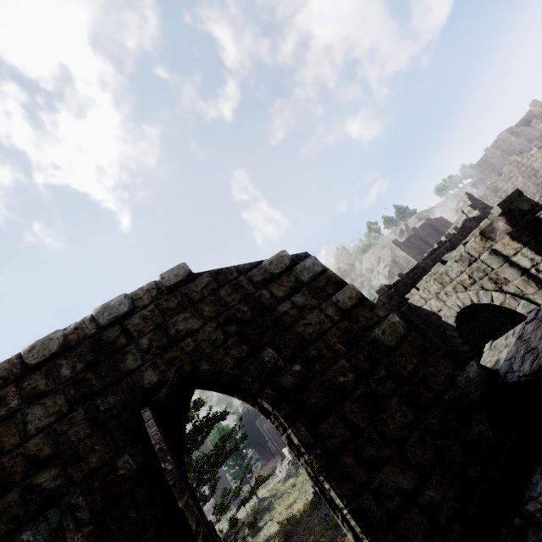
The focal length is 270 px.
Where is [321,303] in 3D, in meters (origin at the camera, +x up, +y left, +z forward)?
(-0.62, -0.96, 5.15)

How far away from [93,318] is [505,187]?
35.9m

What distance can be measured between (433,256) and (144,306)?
14118 mm

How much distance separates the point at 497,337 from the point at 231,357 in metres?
11.2

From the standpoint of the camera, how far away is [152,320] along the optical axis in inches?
191

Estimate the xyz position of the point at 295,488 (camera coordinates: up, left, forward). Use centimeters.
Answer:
(-1632, -181, 2036)

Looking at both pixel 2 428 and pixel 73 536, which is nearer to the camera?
pixel 73 536

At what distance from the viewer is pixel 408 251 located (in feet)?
133

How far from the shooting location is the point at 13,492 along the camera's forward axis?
139 inches

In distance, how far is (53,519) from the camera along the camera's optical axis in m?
3.40

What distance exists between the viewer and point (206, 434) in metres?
9.62

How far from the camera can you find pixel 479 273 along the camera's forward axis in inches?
331

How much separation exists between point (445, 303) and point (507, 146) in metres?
91.1

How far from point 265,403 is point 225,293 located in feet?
6.75

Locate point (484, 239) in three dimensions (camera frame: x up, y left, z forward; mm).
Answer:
(912, -6143, 7785)

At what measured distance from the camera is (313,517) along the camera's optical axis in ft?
43.8

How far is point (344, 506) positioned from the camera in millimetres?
3582

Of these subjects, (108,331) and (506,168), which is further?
(506,168)

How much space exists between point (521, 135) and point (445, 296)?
91.9 metres

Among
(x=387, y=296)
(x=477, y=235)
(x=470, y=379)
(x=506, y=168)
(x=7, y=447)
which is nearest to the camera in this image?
(x=7, y=447)

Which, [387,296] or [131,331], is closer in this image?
[131,331]

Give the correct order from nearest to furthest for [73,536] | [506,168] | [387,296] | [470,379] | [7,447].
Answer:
[73,536], [7,447], [470,379], [387,296], [506,168]

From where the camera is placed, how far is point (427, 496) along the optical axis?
12.0 ft
